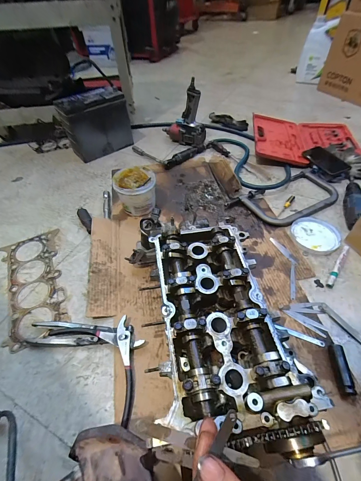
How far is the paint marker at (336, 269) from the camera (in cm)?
57.4
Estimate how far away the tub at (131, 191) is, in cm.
71.4
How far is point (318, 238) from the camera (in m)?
0.639
